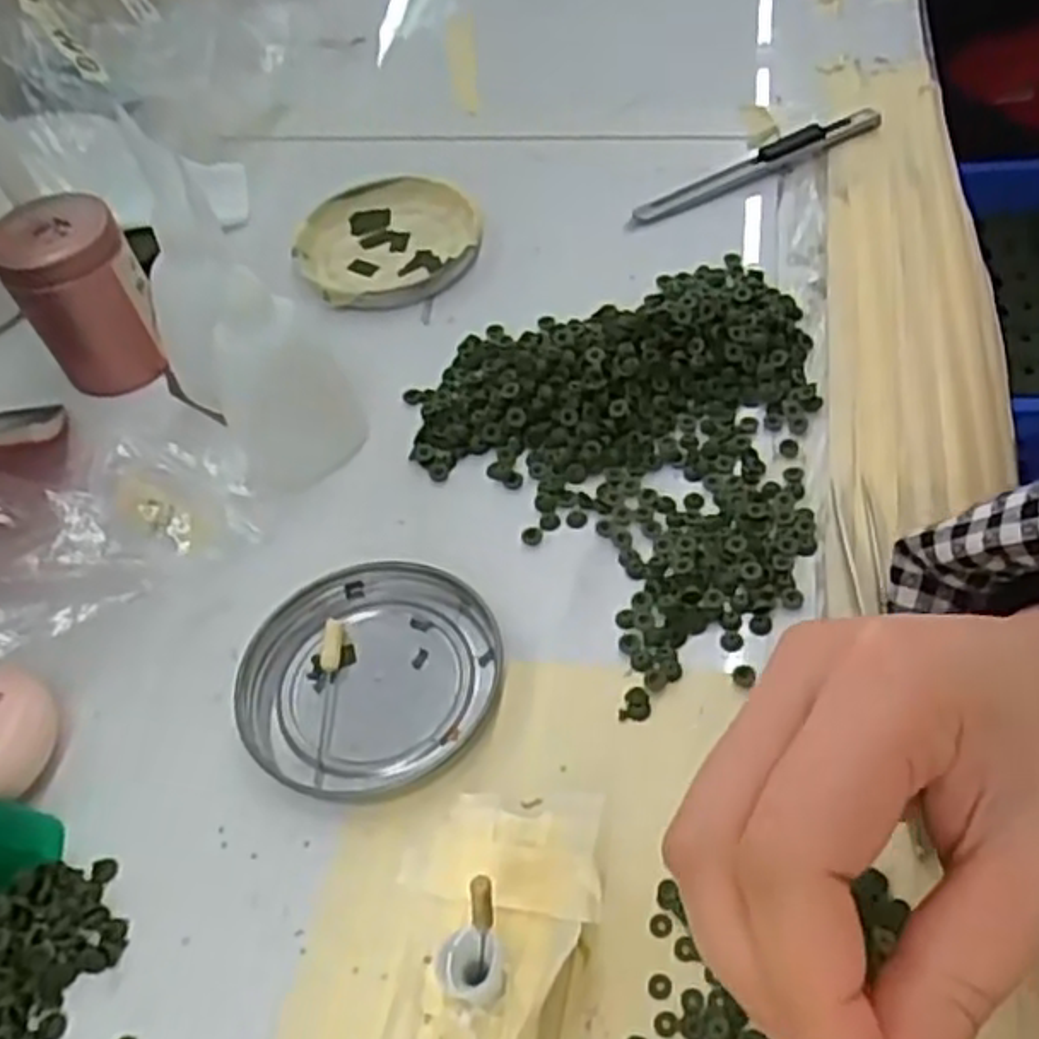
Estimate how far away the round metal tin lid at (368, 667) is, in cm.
31.9
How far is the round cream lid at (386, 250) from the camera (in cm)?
45.1
